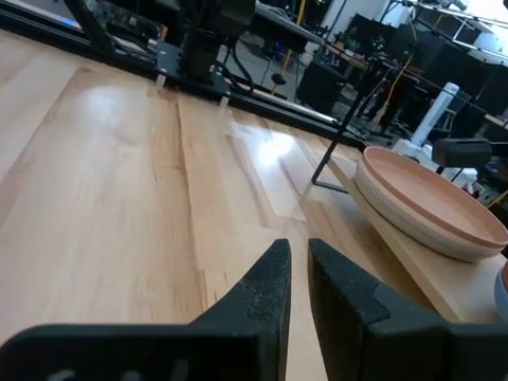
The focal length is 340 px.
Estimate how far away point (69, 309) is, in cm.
18.6
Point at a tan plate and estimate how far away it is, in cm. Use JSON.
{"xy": [431, 195], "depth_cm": 44.9}
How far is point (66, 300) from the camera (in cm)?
19.0
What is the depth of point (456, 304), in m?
0.277
